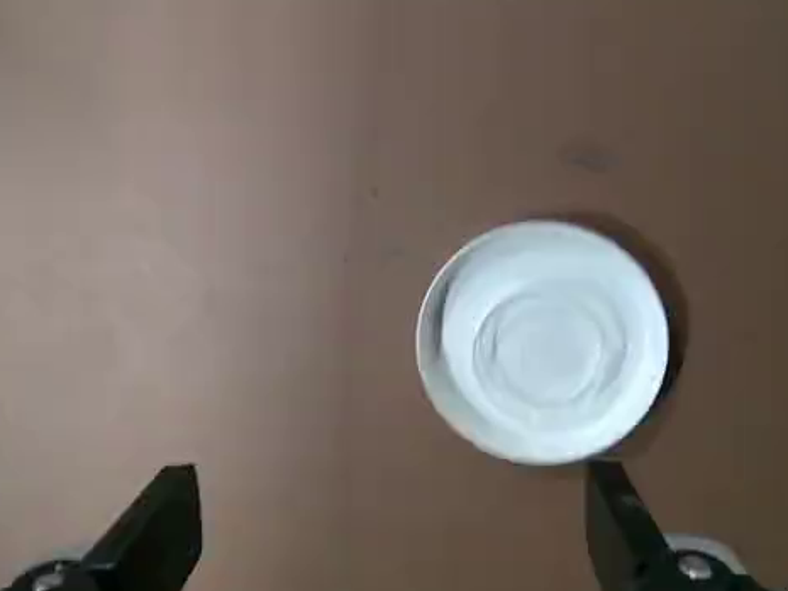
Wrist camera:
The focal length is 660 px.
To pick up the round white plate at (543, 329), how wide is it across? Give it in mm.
Close to 186 millimeters.
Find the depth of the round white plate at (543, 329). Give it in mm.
Estimated at 500 millimeters.
